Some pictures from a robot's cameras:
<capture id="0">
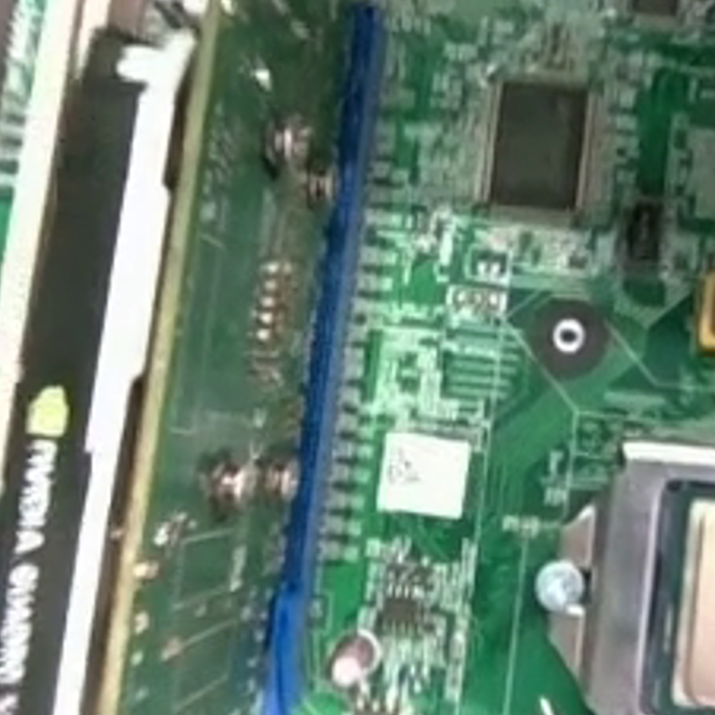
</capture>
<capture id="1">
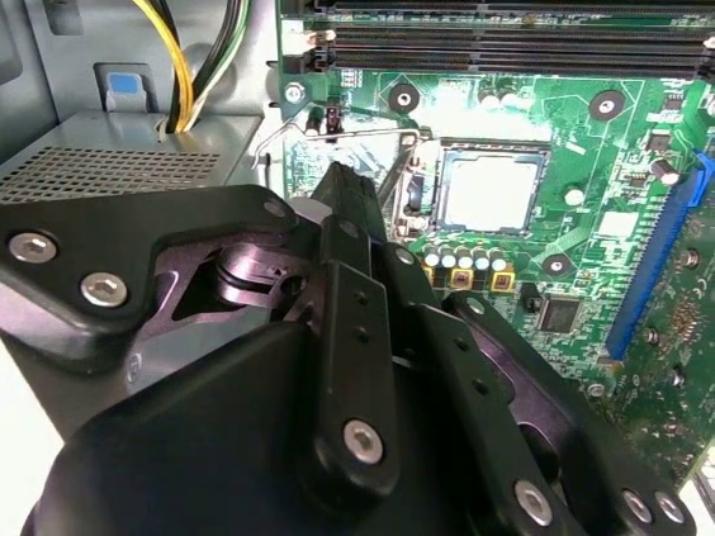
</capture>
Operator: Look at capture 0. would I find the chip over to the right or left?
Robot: right
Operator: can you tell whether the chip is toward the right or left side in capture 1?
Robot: right
